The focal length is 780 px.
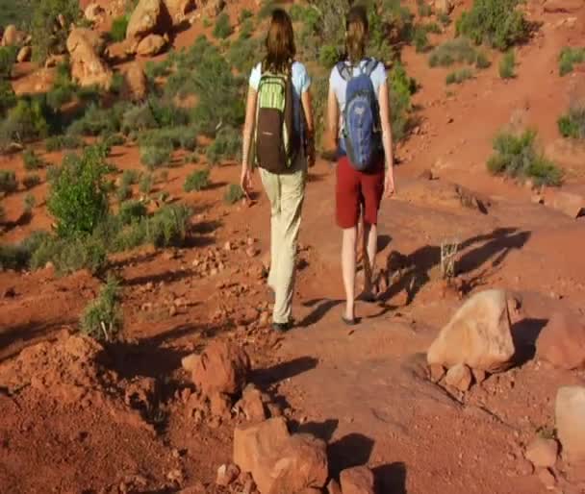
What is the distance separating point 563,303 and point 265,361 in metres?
2.39

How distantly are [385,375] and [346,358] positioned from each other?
488 mm

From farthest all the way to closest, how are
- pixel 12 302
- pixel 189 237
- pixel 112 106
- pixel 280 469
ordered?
pixel 112 106 → pixel 189 237 → pixel 12 302 → pixel 280 469

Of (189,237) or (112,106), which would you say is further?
(112,106)

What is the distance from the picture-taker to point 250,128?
496cm

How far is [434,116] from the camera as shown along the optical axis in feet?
48.4

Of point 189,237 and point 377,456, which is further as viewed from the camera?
point 189,237

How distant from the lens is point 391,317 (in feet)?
18.3

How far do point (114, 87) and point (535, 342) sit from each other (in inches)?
657

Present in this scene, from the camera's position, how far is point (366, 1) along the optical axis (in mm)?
19500

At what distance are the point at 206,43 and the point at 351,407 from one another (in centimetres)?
1988

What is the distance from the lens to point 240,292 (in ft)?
21.5

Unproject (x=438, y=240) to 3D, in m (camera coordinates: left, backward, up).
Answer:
(-1.38, -7.38, 0.06)

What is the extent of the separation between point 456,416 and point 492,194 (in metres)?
7.35

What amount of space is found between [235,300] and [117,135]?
1023 cm

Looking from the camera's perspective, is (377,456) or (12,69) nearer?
(377,456)

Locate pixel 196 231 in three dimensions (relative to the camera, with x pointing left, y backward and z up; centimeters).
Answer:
(113, -916, 19)

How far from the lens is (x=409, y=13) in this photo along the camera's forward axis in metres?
19.6

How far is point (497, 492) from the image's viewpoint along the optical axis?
139 inches

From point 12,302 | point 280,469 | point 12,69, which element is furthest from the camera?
point 12,69

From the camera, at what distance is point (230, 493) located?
345 centimetres

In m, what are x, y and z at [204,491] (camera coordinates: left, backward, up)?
(0.39, -3.42, -1.08)

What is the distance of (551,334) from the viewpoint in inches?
181
